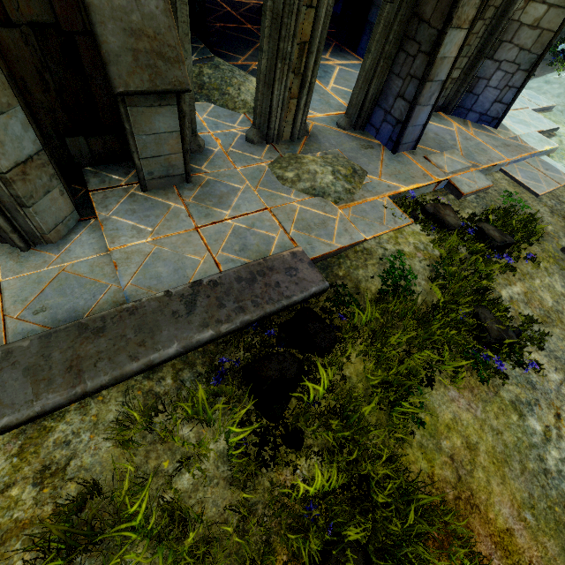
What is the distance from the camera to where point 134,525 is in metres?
2.01

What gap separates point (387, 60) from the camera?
5.18 m

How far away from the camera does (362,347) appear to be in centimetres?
320

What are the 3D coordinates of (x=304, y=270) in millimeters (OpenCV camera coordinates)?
(275, -151, 3588)

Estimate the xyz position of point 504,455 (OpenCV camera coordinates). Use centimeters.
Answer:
(249, 194, 316)

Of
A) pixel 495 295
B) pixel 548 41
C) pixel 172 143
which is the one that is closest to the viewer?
pixel 172 143

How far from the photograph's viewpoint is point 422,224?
490 centimetres

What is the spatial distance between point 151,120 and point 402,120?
15.2 feet

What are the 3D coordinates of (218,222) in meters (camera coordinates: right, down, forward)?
(-0.89, -0.83, 3.91)

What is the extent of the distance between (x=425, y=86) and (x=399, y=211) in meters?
2.37

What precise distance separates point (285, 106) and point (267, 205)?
6.26 feet

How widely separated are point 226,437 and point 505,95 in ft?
32.2

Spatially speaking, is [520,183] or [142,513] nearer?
[142,513]

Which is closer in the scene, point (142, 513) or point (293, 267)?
point (142, 513)

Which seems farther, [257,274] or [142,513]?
[257,274]

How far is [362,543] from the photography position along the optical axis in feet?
7.20

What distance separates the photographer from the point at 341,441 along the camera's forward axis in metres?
2.70

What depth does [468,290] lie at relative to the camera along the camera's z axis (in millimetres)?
4047

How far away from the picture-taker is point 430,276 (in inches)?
163

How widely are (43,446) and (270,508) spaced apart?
194 cm

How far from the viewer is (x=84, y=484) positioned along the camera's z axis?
222cm

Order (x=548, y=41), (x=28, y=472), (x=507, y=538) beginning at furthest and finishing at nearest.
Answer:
(x=548, y=41) > (x=507, y=538) > (x=28, y=472)

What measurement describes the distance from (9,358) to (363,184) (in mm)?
5200
